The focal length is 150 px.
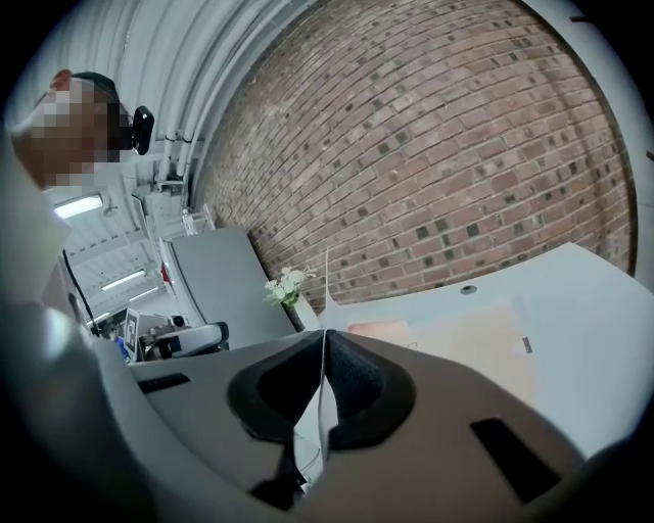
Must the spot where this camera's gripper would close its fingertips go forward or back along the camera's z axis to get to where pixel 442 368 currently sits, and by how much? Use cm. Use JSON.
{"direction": "back", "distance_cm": 5.7}

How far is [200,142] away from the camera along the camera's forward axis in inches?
46.59

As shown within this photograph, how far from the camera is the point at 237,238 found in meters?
1.00

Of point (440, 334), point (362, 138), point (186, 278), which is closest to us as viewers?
point (440, 334)

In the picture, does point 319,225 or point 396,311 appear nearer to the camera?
point 396,311

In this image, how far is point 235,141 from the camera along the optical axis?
3.044 feet

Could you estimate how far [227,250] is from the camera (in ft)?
2.98

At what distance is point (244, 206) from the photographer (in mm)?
1088

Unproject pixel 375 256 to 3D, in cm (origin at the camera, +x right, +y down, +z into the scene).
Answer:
(21.7, -0.4, 67.3)

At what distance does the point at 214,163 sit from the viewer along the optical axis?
3.908ft

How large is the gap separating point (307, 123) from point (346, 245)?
64.8cm

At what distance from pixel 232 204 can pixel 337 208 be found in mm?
1026

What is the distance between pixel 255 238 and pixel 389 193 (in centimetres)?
98.4

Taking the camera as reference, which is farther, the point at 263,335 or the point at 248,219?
the point at 248,219

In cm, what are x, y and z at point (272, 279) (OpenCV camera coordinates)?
(-43.5, 17.2, 118.0)

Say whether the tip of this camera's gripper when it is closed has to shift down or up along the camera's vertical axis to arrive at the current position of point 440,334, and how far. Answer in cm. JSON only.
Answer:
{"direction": "down", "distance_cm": 15.6}

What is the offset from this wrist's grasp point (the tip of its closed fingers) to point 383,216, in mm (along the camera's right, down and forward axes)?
(238, -224, 490)

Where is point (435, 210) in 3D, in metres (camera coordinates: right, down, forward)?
(0.398, -0.172, 0.485)

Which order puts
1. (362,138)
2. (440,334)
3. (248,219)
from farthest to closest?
(248,219)
(362,138)
(440,334)

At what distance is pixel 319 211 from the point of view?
2.472ft

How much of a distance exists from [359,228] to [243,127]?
1.12 metres

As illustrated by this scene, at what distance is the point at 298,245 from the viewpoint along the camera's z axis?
90.2 centimetres

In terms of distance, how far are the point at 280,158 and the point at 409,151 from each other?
665 mm

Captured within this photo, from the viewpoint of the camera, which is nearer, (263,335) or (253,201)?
(263,335)

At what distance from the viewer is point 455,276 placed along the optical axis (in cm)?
50.9

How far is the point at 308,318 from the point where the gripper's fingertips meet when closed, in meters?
0.61

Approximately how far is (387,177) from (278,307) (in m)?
1.04
